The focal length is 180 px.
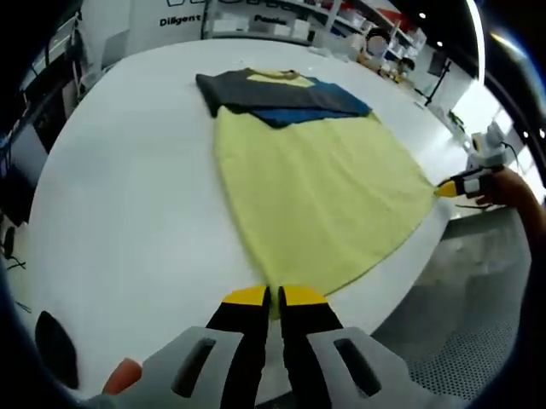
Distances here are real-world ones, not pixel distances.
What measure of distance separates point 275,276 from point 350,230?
0.276 feet

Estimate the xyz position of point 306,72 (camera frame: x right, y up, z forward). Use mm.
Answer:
(86, 378, 418)

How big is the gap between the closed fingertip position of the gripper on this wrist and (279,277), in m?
0.006

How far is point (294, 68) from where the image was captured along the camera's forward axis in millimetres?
417

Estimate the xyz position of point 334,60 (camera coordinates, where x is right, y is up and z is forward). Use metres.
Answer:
(0.339, 0.843, 0.773)

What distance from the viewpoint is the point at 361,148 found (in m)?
0.243

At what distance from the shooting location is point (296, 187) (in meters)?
0.173

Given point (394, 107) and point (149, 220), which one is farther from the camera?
point (394, 107)

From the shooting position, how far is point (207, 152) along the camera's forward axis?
0.175 m

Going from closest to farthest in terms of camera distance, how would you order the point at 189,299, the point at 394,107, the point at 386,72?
the point at 189,299 < the point at 394,107 < the point at 386,72

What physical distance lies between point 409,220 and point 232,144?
23.7 centimetres

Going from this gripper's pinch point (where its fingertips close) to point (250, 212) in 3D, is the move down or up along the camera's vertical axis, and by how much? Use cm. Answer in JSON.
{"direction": "up", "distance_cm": 4.3}

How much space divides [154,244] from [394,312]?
0.226 meters

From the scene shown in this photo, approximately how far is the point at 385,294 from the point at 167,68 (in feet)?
2.011

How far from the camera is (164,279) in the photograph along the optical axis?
0.105m

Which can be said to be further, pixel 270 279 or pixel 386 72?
pixel 386 72

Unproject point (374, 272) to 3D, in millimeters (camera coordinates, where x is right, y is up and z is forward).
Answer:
(94, -65, 146)

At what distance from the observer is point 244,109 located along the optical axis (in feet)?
0.714

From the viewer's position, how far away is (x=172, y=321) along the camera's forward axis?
91 millimetres

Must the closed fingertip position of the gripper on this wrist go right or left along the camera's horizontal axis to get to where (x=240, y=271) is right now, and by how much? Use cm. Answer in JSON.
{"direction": "left", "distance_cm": 2.4}

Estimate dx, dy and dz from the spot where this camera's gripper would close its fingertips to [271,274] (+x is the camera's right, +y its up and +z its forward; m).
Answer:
(-0.001, -0.002, 0.002)

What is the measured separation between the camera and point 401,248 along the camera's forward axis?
0.550 ft

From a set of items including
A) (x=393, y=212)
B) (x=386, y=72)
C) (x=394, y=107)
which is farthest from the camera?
(x=386, y=72)

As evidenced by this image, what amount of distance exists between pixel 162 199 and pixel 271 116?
0.560 feet

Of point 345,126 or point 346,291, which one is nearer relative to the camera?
point 346,291

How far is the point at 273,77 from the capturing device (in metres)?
0.315

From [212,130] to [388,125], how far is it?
39.0 cm
